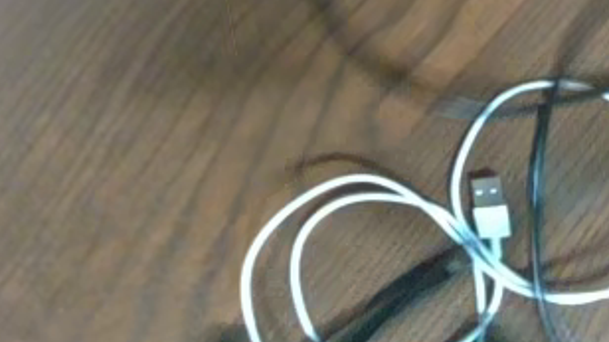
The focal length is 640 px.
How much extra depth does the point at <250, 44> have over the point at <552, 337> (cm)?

4.2 cm

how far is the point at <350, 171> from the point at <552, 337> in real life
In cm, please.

10.9 cm

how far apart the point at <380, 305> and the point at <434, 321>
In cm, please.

2.3 cm

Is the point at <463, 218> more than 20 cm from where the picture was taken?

yes

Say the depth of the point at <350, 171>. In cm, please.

28.4 cm

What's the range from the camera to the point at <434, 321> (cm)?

26.8 cm

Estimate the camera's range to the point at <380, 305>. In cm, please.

27.2 cm

